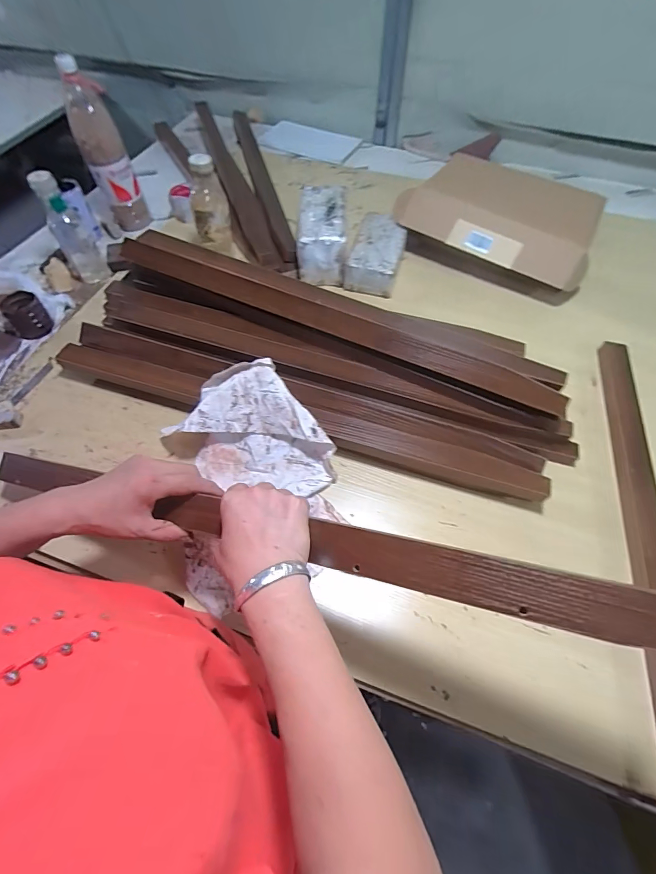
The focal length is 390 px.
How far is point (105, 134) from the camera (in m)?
0.802
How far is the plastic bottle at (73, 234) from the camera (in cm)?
78.2
